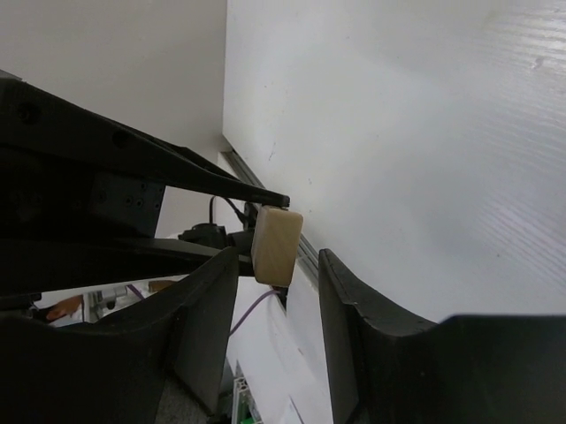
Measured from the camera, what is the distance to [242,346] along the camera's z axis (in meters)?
0.874

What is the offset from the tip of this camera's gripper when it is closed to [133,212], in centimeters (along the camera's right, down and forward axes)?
(-8.0, -1.7, 3.9)

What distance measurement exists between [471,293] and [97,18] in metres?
0.694

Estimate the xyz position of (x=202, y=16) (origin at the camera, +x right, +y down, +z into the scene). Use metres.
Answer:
(-0.168, -0.367, 0.653)

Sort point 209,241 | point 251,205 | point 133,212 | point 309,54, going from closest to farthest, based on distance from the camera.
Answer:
point 133,212
point 309,54
point 209,241
point 251,205

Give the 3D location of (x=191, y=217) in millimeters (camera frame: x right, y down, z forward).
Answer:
(-251, 21, 879)

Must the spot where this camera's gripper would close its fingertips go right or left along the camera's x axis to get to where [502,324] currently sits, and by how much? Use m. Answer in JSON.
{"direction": "right", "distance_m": 0.026}

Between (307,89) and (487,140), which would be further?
(307,89)

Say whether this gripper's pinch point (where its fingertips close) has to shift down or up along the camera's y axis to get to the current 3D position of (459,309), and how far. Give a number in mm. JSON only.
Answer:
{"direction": "down", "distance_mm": 61}

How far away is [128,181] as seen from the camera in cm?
18.1

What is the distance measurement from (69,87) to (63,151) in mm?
625

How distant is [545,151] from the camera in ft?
0.670

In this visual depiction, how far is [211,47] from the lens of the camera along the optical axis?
68.9 cm

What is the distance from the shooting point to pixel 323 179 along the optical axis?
0.433m

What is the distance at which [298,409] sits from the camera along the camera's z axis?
599 mm

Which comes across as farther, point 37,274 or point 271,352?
point 271,352

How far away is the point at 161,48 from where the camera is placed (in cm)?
65.3

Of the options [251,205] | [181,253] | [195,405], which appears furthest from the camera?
[251,205]

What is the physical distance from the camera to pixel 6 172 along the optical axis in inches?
5.06

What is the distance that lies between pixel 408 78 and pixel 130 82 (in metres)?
0.567

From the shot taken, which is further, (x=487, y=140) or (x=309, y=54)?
(x=309, y=54)

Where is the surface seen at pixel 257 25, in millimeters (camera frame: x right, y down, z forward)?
(-52, -293, 547)

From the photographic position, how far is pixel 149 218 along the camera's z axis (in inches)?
7.84

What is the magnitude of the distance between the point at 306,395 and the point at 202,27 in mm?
689

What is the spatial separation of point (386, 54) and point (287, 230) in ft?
0.797

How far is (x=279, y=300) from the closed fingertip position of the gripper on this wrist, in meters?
0.486

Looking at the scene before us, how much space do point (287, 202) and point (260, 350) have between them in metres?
0.656
